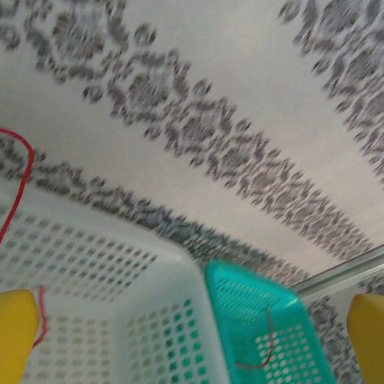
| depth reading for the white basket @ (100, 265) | 28.8 cm |
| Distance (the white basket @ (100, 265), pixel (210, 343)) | 12.3 cm |
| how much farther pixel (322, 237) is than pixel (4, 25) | 33.8 cm |
